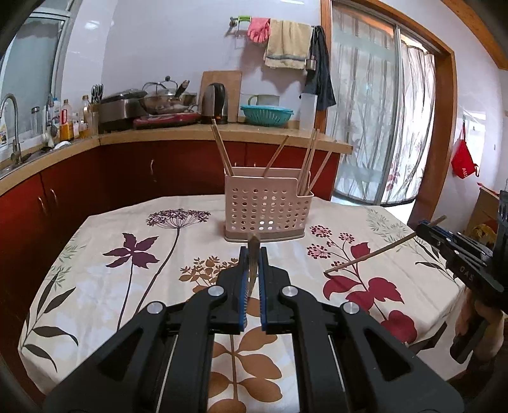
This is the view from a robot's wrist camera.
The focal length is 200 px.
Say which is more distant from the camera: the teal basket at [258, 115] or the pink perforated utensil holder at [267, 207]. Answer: the teal basket
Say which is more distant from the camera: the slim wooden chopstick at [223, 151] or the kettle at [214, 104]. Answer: the kettle
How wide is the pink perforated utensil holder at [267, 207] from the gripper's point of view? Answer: 17.8cm
